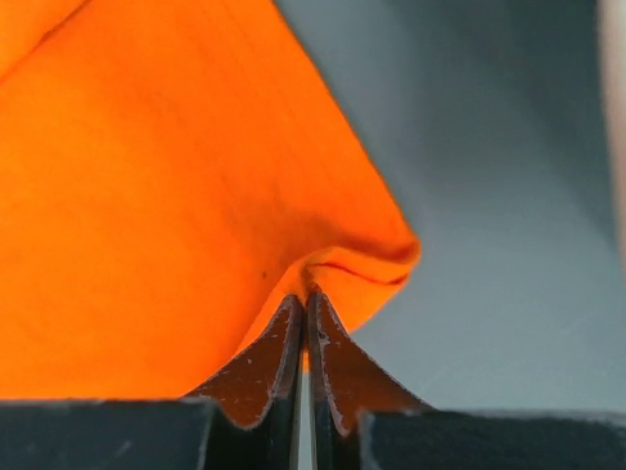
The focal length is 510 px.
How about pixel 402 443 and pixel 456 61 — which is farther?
pixel 456 61

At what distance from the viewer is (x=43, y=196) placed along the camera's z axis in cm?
18.1

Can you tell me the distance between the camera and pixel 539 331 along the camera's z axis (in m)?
0.186

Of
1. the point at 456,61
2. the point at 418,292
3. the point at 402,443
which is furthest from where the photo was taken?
the point at 418,292

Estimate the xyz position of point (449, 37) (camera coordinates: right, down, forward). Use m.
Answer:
(0.043, -0.063, 0.159)

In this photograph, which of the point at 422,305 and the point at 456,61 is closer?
the point at 456,61

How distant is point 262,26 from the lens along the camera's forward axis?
160mm

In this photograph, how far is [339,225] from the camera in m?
0.174

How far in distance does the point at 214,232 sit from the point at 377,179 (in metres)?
0.060

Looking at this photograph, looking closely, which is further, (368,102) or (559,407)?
(559,407)

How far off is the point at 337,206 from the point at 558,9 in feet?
0.305

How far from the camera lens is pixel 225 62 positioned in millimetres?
164

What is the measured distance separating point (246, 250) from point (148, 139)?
5.1 cm

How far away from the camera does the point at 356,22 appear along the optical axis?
0.160 meters

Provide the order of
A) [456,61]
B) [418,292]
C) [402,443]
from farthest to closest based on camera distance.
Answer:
[418,292], [456,61], [402,443]

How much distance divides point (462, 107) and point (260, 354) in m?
0.111

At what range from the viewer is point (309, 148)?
0.558ft

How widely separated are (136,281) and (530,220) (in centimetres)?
14.4

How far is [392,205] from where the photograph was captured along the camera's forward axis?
0.568 feet

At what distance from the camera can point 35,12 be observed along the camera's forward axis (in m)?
0.162

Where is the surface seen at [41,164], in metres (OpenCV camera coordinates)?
(-0.096, -0.025, 0.177)

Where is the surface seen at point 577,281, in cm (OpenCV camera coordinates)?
(9.6, 1.7, 18.0)
